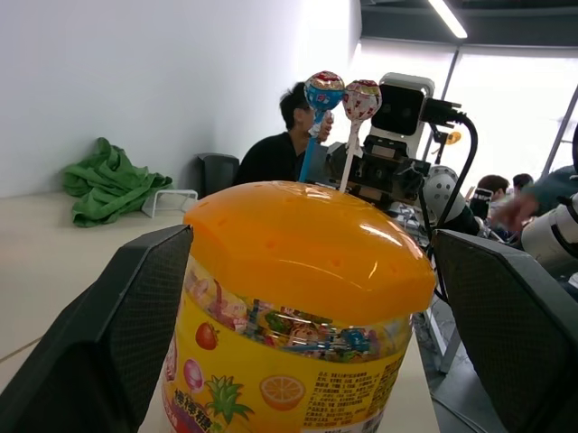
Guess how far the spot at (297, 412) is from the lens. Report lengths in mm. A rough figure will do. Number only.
150
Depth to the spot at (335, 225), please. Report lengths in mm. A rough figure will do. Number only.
153
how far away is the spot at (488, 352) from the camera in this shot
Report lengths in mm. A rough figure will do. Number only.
74
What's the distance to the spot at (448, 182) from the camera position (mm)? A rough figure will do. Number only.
365
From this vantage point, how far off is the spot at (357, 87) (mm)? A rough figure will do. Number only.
229
